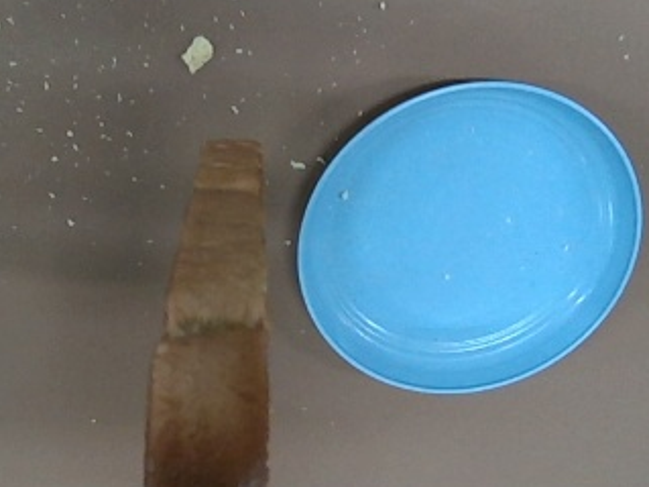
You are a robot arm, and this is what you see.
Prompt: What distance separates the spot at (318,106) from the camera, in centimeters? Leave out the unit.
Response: 43.2

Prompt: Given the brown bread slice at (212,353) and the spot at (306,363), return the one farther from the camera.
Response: spot at (306,363)

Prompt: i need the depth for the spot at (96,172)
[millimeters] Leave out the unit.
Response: 433

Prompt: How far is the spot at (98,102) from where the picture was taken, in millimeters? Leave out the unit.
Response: 415

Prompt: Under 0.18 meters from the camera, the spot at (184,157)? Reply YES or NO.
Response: NO.

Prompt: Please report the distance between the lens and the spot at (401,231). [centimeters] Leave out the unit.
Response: 46.6

